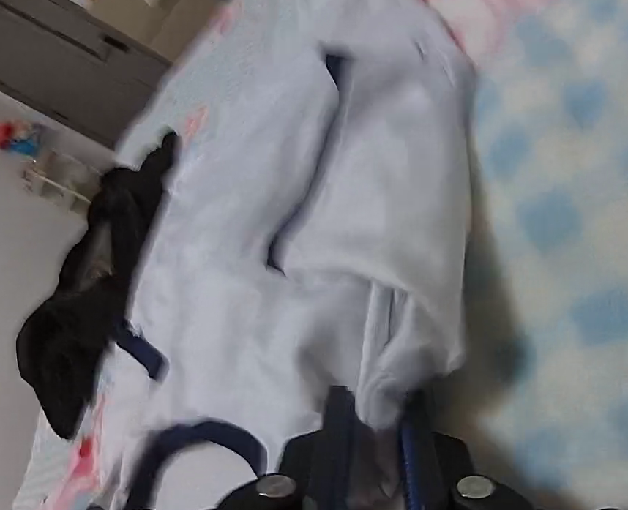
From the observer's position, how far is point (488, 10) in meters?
0.182

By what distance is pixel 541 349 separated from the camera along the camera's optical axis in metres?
0.094

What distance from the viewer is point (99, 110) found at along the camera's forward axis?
2820mm

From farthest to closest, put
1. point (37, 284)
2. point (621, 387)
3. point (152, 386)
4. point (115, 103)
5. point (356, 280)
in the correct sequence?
point (115, 103)
point (37, 284)
point (152, 386)
point (356, 280)
point (621, 387)

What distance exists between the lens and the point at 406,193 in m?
0.145

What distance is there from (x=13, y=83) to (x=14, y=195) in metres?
0.907

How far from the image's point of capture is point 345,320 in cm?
14.6

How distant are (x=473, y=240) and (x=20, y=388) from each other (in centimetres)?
240.2

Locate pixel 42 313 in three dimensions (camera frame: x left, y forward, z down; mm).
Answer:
(392, 557, 75)

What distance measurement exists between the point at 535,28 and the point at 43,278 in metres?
2.697

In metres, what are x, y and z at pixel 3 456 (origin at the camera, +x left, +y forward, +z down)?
(1.508, 1.599, 0.896)

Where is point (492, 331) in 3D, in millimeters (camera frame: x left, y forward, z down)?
(-46, 108, 19)

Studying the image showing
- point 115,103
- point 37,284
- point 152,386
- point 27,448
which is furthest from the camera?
point 115,103

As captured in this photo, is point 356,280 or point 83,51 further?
point 83,51

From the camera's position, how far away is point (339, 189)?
0.180m

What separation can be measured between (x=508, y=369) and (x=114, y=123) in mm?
3317

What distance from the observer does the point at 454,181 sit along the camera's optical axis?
138 millimetres

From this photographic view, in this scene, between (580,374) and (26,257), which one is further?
(26,257)

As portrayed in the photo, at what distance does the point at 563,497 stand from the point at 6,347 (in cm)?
250.8

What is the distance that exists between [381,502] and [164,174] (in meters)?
0.633

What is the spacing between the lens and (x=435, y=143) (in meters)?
0.151

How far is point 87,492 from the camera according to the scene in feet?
1.187

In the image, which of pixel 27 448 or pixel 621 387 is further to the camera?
pixel 27 448
